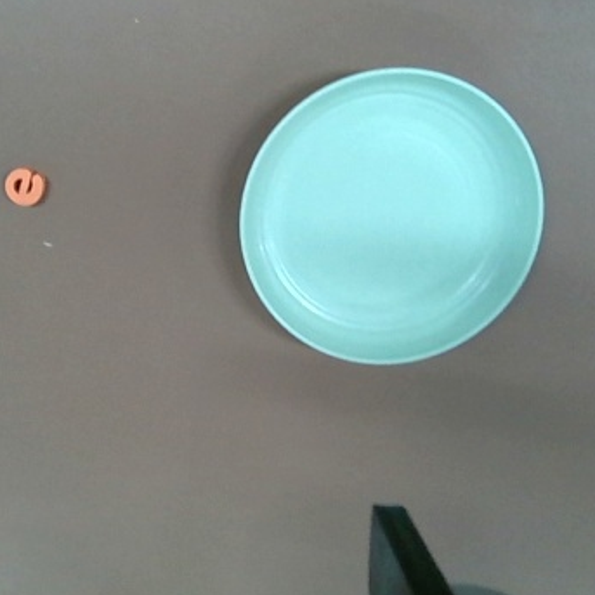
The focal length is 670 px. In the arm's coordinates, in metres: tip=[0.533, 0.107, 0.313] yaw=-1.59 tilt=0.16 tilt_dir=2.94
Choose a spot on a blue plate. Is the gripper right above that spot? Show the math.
Blue plate: pixel (394, 195)
Where the gripper would land: (215, 238)
Gap right in the picture ~ 0.121 m
Gap up in the picture ~ 0.030 m
Picture right, in the arm's axes = (cos(yaw), sin(yaw)) = (cos(-1.59), sin(-1.59)) = (-0.019, -1.000)
Picture up, in the arm's axes = (-sin(yaw), cos(yaw)) = (1.000, -0.019)
Move = gap right * picture right + gap up * picture up = 0.121 * (-0.019, -1.000) + 0.030 * (1.000, -0.019) = (0.028, -0.122) m
New position = tip + move = (0.533, 0.107) + (0.028, -0.122) = (0.561, -0.015) m
Length of the move = sqrt(0.028**2 + (-0.122)**2) = 0.125 m
Lined up (within 0.02 m)? 0.125 >= 0.02, so no
